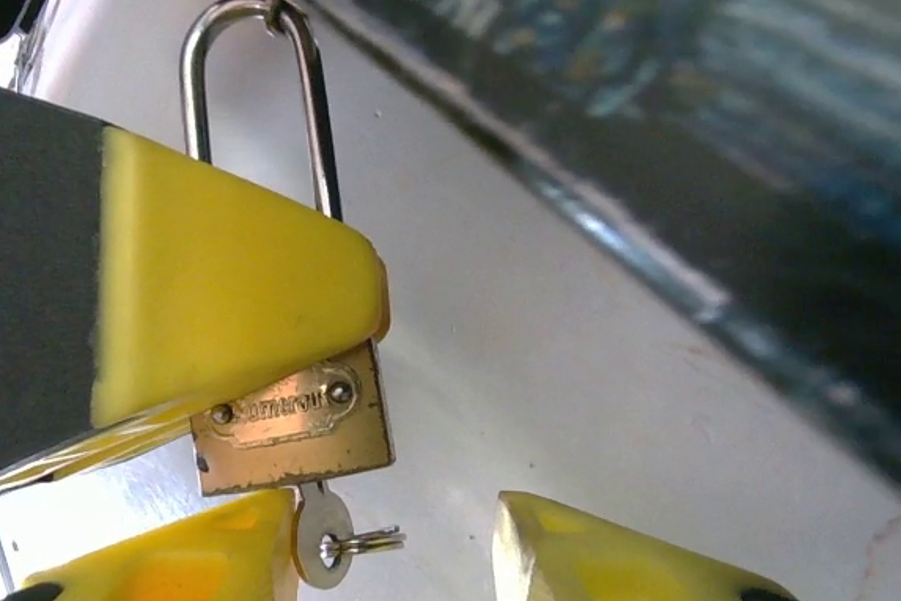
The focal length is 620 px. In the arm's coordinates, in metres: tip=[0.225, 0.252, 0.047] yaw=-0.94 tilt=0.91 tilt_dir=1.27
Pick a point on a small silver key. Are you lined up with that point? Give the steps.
Small silver key: at (319, 532)
Going straight down, the gripper lands at: (514, 502)
Error right in the image ~ -0.010 m
Error up in the image ~ -0.002 m
Image right, in the arm's axes = (cos(yaw), sin(yaw)) = (cos(-0.94), sin(-0.94)) = (0.590, -0.808)
Image up, in the arm's axes = (-sin(yaw), cos(yaw)) = (0.808, 0.590)
Move = error right * image right + error up * image up = -0.010 * (0.590, -0.808) + (-0.002) * (0.808, 0.590) = (-0.008, 0.007) m
New position = tip + move = (0.225, 0.252) + (-0.008, 0.007) = (0.217, 0.259) m
Length of the move = sqrt((-0.008)**2 + 0.007**2) = 0.011 m
Lined up (within 0.02 m)? 0.011 < 0.02, so yes
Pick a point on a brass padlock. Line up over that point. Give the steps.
Brass padlock: at (299, 422)
Going straight down, the gripper lands at: (514, 502)
Error right in the image ~ -0.009 m
Error up in the image ~ 0.014 m
Image right, in the arm's axes = (cos(yaw), sin(yaw)) = (cos(-0.94), sin(-0.94)) = (0.590, -0.808)
Image up, in the arm's axes = (-sin(yaw), cos(yaw)) = (0.808, 0.590)
Move = error right * image right + error up * image up = -0.009 * (0.590, -0.808) + 0.014 * (0.808, 0.590) = (0.006, 0.016) m
New position = tip + move = (0.225, 0.252) + (0.006, 0.016) = (0.231, 0.268) m
Length of the move = sqrt(0.006**2 + 0.016**2) = 0.017 m
Already lined up (within 0.02 m)? 0.017 < 0.02, so yes
